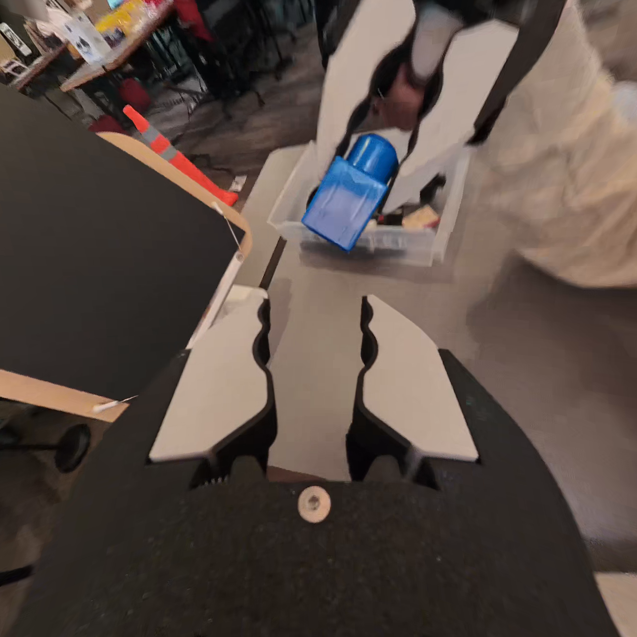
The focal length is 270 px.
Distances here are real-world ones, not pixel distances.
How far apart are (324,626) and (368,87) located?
18.4 cm

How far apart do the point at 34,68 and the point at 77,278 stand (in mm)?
4330

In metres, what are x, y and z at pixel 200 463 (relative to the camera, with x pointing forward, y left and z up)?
(0.060, 0.026, -0.033)

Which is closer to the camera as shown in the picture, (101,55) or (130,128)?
(101,55)

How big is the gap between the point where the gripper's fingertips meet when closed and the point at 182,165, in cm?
198.6

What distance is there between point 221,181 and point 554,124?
2372 millimetres

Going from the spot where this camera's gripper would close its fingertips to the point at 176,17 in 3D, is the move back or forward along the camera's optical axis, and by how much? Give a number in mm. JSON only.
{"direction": "forward", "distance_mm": 2024}

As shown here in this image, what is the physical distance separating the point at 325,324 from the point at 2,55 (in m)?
4.573

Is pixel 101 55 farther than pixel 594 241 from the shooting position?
Yes

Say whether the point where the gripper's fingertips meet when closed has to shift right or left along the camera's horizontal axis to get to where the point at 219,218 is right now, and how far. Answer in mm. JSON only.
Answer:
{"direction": "left", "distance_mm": 149}

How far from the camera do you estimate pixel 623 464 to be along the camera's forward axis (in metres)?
0.268

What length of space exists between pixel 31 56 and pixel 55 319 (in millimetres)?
5130

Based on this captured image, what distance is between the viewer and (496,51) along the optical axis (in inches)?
4.82

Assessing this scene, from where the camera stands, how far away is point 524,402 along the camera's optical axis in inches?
12.51

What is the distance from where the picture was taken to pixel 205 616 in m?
0.037

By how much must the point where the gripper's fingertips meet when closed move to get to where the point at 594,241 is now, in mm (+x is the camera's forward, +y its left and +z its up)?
(136, -289, 71)

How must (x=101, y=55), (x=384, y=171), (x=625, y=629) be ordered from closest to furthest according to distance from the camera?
(x=384, y=171), (x=625, y=629), (x=101, y=55)

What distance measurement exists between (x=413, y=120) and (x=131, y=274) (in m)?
0.348

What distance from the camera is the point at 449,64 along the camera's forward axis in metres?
0.126

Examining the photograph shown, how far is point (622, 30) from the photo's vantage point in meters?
1.440

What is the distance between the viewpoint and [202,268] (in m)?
0.384

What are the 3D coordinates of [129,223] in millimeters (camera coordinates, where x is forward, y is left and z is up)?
(343, 243, 123)

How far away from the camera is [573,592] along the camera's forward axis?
1.66 inches

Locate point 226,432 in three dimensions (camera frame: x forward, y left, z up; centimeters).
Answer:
(6.5, 2.2, -2.8)

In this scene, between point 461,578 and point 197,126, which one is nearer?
point 461,578

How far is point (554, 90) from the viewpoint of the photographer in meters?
0.203

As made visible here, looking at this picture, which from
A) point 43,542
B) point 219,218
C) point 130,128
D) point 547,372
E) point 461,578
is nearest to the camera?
point 461,578
